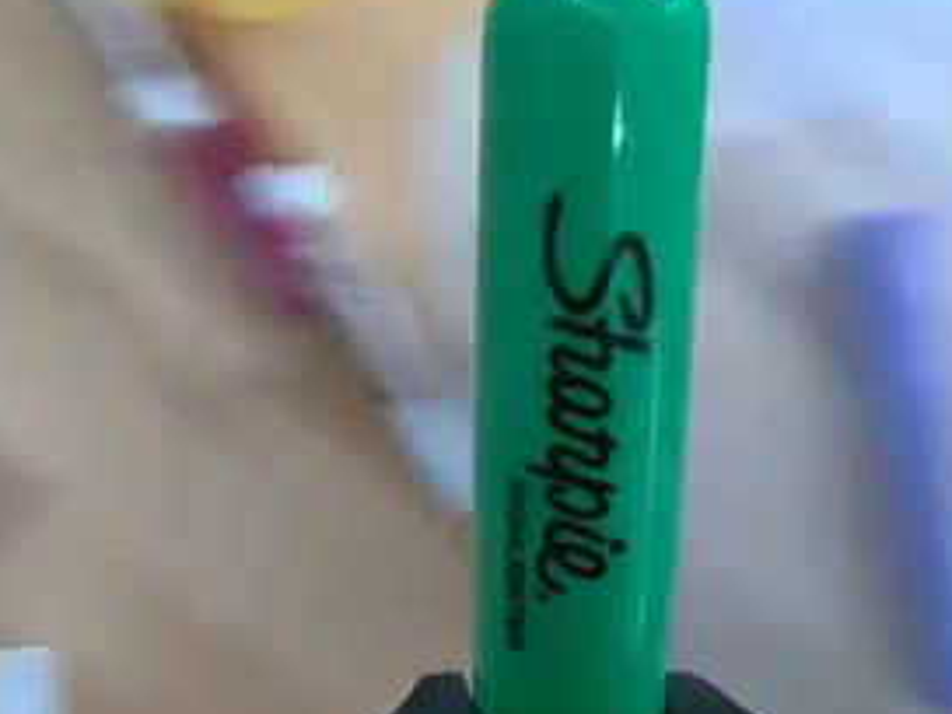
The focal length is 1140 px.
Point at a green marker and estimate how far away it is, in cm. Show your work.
Position in the image: (593, 120)
Edges: (480, 482), (679, 487)
Apparent size = sqrt((679 - 480)^2 + (487 - 482)^2) = 199 px
Real size ≈ 1.5 cm
Depth = focal length * real size / apparent size = 1140 * 1.5 / 199 = 8.6 cm
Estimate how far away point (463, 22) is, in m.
0.266
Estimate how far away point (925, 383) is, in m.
0.262
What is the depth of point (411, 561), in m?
0.256
